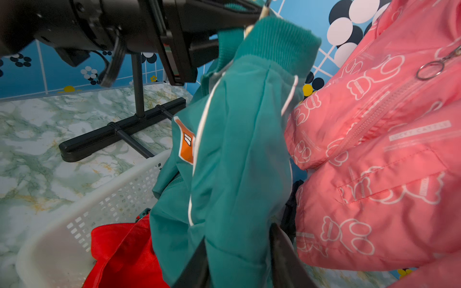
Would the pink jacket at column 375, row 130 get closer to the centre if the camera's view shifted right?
yes
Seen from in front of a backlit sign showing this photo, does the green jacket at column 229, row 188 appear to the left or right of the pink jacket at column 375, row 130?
left
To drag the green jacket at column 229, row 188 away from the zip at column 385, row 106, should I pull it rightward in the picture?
no
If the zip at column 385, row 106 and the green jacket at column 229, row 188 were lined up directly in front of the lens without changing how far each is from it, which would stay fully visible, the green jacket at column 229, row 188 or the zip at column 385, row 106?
the green jacket
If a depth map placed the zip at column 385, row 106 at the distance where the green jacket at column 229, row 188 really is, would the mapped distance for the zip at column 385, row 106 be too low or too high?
too low
